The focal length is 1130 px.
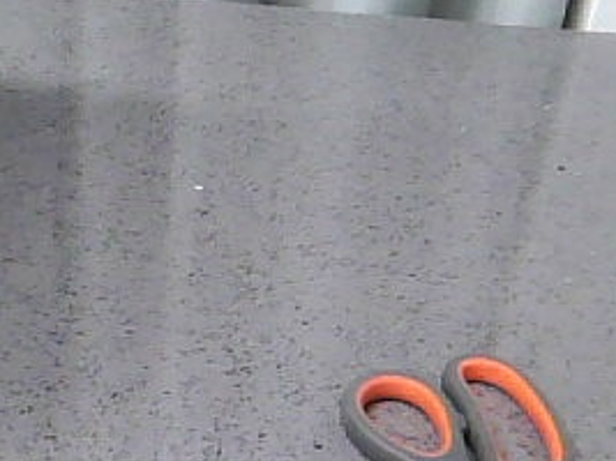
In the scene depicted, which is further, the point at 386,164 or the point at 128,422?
the point at 386,164

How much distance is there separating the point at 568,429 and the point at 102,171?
0.25 meters

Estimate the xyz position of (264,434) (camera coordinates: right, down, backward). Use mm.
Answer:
(-16, 73, -402)

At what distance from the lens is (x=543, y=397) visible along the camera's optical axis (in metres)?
0.42

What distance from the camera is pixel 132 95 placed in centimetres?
61.9

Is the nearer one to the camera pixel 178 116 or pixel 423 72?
pixel 178 116

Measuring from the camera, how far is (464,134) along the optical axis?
24.46 inches

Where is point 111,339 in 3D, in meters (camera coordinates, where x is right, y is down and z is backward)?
(-0.077, 0.043, -0.437)

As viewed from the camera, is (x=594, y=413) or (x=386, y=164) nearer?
(x=594, y=413)

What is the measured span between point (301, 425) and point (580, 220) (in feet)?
0.69

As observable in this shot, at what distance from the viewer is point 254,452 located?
39.3 centimetres

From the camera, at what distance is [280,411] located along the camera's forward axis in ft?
1.36

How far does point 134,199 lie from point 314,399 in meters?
0.16

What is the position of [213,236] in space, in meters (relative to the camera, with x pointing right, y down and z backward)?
(-0.043, 0.003, -0.508)

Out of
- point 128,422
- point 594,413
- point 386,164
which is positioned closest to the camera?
point 128,422

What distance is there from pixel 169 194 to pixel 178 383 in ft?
0.45

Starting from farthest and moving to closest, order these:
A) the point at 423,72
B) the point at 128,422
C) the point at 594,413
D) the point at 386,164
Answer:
1. the point at 423,72
2. the point at 386,164
3. the point at 594,413
4. the point at 128,422

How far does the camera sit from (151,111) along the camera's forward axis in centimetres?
60.3

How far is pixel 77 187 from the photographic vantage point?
531 millimetres

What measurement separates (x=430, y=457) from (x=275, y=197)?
0.628 ft

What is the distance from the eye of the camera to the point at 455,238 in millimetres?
529

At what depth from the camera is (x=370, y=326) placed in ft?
1.52

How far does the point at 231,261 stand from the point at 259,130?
0.12 meters
